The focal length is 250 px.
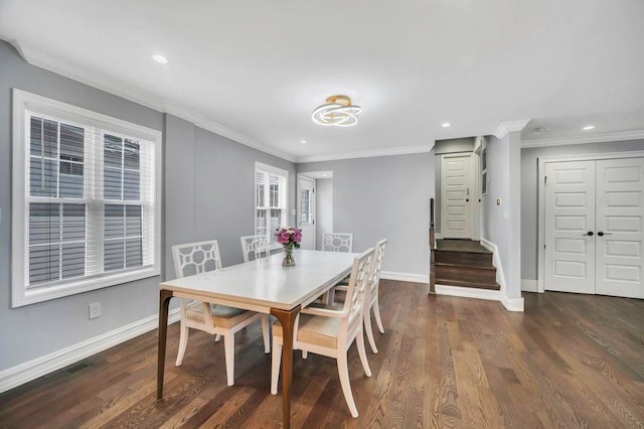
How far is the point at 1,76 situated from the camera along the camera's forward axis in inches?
70.9

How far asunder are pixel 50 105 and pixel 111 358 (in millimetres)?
2147

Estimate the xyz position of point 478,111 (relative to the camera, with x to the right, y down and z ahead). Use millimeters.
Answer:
(1850, -1219, 3014)

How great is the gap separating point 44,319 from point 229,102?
98.5 inches

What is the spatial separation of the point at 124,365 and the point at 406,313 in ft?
9.63

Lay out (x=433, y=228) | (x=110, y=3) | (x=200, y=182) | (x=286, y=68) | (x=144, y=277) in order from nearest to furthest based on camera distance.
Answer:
(x=110, y=3), (x=286, y=68), (x=144, y=277), (x=200, y=182), (x=433, y=228)

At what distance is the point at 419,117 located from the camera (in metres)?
3.23

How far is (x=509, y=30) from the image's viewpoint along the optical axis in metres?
1.65

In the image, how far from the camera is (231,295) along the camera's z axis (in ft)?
5.18

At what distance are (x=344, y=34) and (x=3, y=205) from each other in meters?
2.65

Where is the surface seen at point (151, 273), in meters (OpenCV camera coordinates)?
(-1.84, 0.64, 2.75)

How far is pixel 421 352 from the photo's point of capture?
233 cm

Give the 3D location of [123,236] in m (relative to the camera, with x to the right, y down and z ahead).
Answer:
(-2.00, 0.22, 2.56)

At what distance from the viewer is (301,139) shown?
13.9 ft

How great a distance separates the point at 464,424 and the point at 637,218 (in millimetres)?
4542

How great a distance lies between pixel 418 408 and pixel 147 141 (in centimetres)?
344

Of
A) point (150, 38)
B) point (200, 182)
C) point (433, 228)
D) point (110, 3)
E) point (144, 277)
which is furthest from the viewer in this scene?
point (433, 228)

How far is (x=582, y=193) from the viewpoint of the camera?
3.98 meters

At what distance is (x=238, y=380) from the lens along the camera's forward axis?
193 centimetres

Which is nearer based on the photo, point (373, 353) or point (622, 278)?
point (373, 353)

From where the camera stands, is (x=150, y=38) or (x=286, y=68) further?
(x=286, y=68)

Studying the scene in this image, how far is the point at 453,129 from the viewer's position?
3676mm

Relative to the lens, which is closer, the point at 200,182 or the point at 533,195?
the point at 200,182
